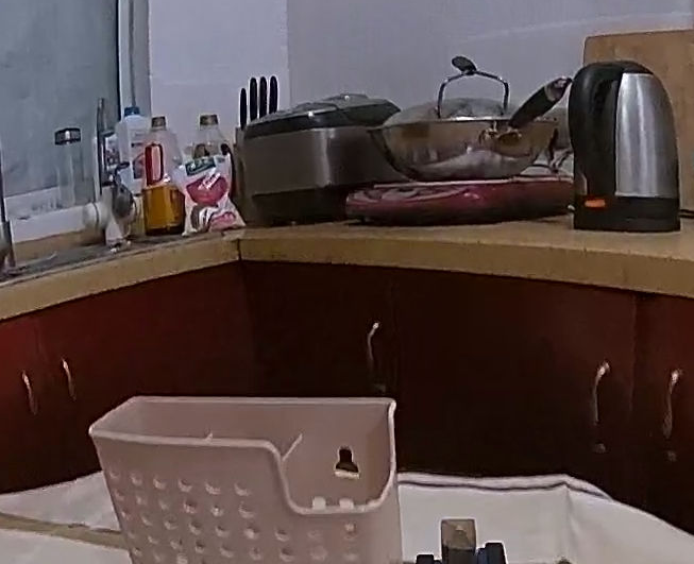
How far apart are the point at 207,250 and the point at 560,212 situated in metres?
0.591

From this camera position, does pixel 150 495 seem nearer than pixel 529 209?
Yes

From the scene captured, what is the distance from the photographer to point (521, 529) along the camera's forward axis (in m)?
0.479

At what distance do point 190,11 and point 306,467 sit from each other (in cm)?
156.3

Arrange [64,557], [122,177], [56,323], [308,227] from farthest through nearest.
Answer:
[122,177] > [308,227] > [56,323] > [64,557]

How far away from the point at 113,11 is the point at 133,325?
1126 mm

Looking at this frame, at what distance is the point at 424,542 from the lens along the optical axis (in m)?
0.476

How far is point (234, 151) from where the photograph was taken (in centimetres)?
143.5

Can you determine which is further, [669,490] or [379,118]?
[379,118]

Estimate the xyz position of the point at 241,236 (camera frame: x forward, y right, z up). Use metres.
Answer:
(1.136, -0.184, 0.083)

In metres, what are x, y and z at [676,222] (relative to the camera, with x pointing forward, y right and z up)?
(0.780, 0.425, 0.093)

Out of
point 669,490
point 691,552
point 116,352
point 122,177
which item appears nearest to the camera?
point 691,552

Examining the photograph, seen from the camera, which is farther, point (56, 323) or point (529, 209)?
point (529, 209)

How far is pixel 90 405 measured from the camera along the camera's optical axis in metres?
0.947

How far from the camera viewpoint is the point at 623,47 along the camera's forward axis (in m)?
1.095

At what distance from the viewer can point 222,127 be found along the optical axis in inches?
57.87

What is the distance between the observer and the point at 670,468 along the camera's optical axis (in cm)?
60.3

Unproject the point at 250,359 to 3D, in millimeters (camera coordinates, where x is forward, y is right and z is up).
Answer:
(1152, -173, -134)

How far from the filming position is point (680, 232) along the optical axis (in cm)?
77.0

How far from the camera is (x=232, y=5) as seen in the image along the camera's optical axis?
1708mm

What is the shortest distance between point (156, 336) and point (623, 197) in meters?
0.725

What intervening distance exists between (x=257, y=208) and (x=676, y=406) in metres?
0.895

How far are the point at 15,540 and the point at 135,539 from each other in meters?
0.232
